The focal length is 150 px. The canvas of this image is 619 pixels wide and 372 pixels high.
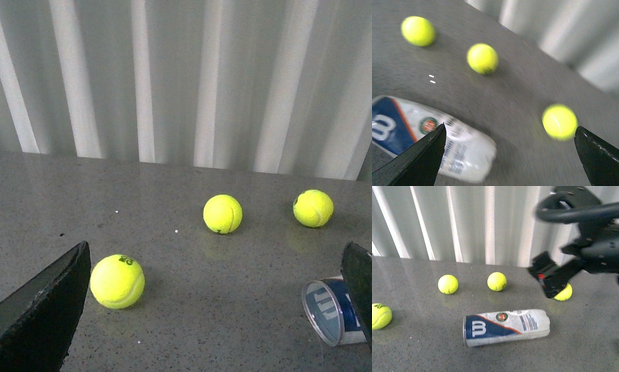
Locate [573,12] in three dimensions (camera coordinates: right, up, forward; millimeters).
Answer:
(193, 204, 379)

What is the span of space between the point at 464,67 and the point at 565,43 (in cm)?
28.6

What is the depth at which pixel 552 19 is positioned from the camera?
0.421m

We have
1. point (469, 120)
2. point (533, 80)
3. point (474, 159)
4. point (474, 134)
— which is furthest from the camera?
point (533, 80)

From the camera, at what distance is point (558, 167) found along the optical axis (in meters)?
0.310

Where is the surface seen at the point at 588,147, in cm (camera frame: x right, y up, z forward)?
(5.3, -3.0, 8.8)

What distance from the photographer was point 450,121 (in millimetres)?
258

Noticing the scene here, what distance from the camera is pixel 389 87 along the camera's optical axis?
31.9 centimetres

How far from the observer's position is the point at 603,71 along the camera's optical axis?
1.355ft

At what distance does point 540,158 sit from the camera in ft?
1.026

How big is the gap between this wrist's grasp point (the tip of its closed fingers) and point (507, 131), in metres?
0.232

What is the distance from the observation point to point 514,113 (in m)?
0.351

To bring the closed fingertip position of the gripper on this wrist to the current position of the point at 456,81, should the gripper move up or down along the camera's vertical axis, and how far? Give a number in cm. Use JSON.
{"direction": "up", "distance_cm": 5.4}

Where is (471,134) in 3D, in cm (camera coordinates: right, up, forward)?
(-4.1, -6.5, 25.3)

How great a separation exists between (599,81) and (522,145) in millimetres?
305

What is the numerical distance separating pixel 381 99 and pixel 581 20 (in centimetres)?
44.7

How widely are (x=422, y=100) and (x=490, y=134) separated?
0.156 metres

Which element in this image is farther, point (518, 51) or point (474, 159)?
point (518, 51)

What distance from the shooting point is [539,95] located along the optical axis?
0.391 m

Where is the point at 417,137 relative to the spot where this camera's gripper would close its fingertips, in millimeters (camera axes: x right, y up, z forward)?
(-125, -41, 128)

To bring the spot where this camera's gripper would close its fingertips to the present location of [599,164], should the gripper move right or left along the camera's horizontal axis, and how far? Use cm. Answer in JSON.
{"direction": "right", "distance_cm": 4.7}

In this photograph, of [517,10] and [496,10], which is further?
[496,10]

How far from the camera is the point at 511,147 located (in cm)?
31.1

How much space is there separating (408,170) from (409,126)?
0.635 feet

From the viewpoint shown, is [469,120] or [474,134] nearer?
[474,134]

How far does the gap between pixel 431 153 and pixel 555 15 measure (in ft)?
1.490

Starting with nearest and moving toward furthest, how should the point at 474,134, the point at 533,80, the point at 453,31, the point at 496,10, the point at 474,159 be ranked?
the point at 474,159 → the point at 474,134 → the point at 533,80 → the point at 453,31 → the point at 496,10
